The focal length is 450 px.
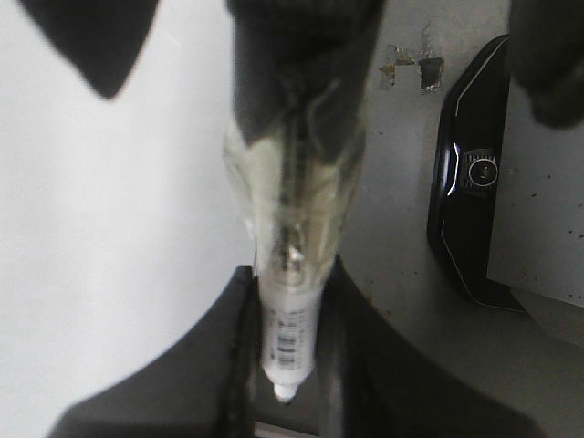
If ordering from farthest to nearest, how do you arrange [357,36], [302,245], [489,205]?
[489,205]
[302,245]
[357,36]

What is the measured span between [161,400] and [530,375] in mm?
1088

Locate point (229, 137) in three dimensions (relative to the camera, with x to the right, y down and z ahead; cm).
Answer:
(-1.2, -1.2, 8.8)

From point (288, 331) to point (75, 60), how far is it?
0.08 metres

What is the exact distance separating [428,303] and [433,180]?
0.908ft

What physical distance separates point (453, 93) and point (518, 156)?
0.832 feet

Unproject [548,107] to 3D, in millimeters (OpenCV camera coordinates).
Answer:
(93, -33, 164)

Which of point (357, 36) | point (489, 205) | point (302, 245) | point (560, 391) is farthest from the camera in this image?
point (560, 391)

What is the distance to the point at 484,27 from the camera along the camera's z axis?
952 millimetres

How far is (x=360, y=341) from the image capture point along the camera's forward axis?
85 millimetres

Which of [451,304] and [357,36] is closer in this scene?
[357,36]

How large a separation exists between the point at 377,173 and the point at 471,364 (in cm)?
46.5

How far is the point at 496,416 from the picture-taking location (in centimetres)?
6.1

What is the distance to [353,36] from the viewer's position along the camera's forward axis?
0.07 meters

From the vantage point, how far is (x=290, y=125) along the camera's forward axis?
71 millimetres

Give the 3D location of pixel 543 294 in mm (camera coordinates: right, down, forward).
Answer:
(356, 136, 641)

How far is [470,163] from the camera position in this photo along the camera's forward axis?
0.84m

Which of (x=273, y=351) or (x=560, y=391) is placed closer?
(x=273, y=351)

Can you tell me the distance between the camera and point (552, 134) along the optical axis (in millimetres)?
652

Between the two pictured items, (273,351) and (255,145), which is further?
(273,351)

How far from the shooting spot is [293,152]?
0.08 m

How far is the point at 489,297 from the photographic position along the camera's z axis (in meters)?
0.86

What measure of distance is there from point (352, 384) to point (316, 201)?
0.110ft
